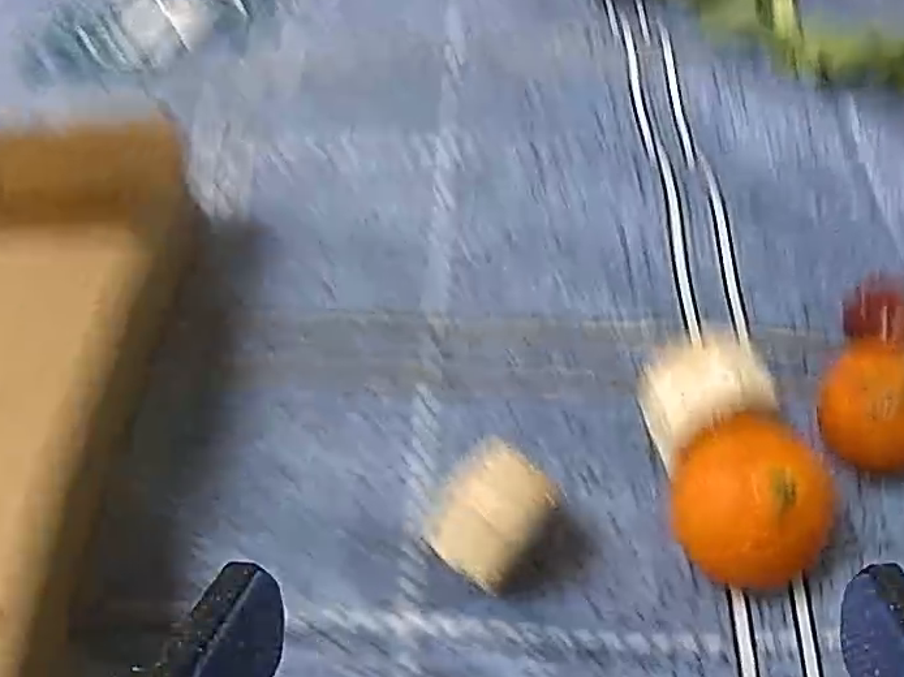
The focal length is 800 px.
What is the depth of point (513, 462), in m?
0.159
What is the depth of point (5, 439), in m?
0.171
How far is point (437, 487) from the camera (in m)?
0.180
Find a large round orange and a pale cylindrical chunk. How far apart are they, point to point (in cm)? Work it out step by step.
Large round orange: at (750, 501), depth ~ 15.3 cm
Pale cylindrical chunk: at (493, 518), depth ~ 15.0 cm
Difference in the image plane ~ 5.0 cm
Depth difference = 15.3 - 15.0 = 0.3 cm
Total distance = sqrt(difference in the image plane**2 + depth difference**2) = sqrt(5.0**2 + 0.3**2) = 5.0 cm
